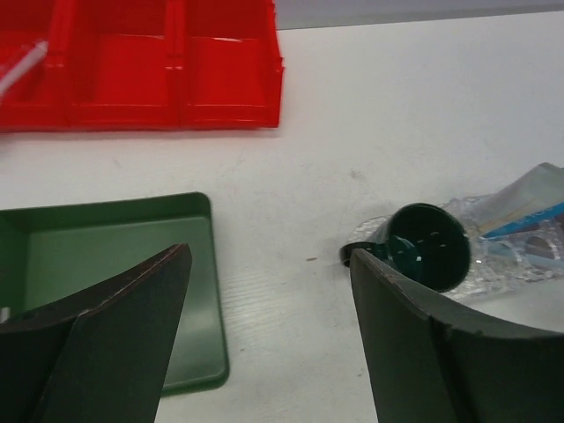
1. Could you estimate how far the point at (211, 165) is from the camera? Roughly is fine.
About 43 cm.
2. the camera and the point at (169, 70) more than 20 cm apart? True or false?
True.
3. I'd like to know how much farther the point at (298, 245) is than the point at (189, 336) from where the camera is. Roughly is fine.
About 5 cm.
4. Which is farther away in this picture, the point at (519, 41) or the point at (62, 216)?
The point at (519, 41).
